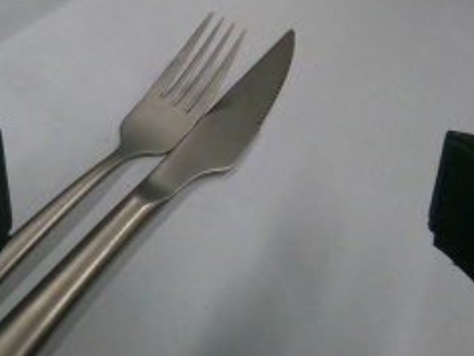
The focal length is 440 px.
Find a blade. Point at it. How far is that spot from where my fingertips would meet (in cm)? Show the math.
Where the fingertips would meet: pixel (220, 141), depth ≈ 11.2 cm
Blade: pixel (205, 153), depth ≈ 15.7 cm
Forward = object depth - fingertip depth = 15.7 - 11.2 = 4.5 cm
Right of the fingertips ≈ -0.1 cm
Down from the fingertips ≈ 0.7 cm
Distance = √(forward² + right² + down²) = √(4.5² + (-0.1)² + 0.7²) = 4.6 cm
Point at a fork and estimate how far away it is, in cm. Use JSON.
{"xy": [169, 109], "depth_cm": 17.2}
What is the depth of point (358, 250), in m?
0.143
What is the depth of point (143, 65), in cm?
18.7
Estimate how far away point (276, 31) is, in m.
0.217
